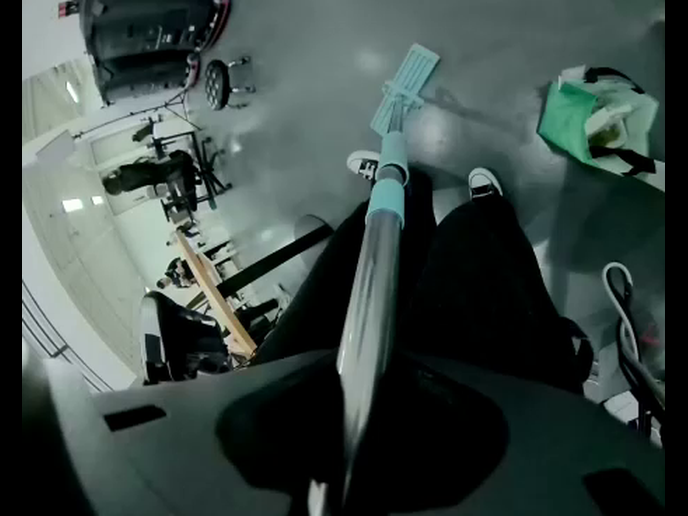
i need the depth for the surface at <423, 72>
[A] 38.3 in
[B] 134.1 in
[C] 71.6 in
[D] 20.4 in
D
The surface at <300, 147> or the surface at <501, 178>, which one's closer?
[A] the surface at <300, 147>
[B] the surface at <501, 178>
B
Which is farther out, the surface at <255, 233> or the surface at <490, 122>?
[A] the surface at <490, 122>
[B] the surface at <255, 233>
B
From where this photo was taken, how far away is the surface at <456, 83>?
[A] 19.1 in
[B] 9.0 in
A
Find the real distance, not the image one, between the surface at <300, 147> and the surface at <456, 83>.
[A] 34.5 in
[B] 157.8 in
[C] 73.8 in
A
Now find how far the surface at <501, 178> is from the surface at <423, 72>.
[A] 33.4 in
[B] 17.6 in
B
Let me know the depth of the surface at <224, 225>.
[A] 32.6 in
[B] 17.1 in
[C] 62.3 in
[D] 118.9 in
D
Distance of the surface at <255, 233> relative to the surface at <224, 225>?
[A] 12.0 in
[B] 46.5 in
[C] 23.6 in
B
